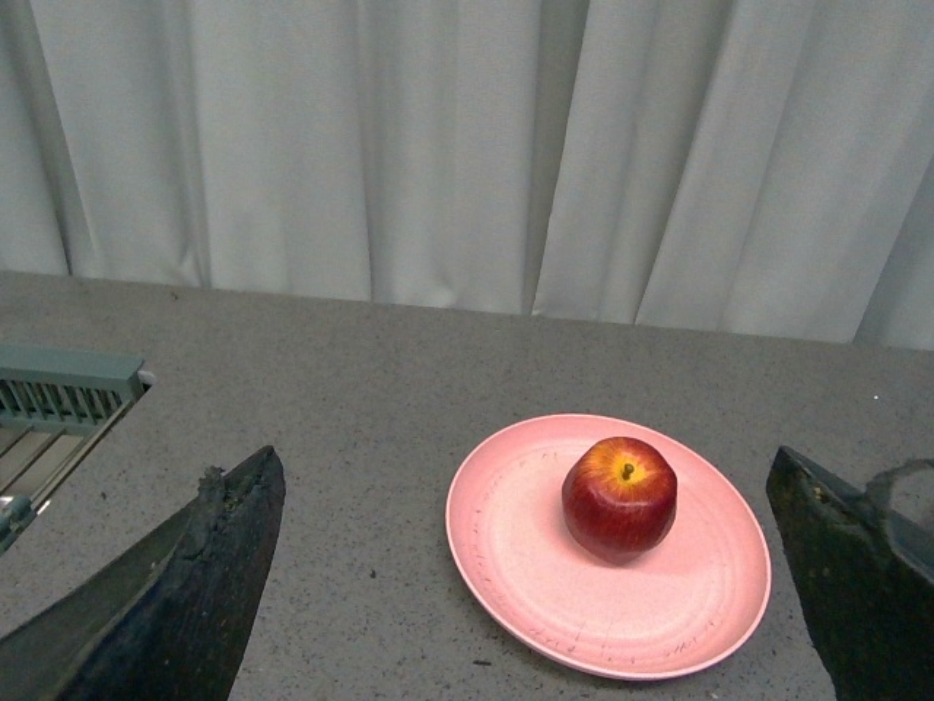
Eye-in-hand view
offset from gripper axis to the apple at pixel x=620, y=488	9.3 cm right / 19.8 cm down.
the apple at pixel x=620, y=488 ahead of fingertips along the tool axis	21.1 cm.
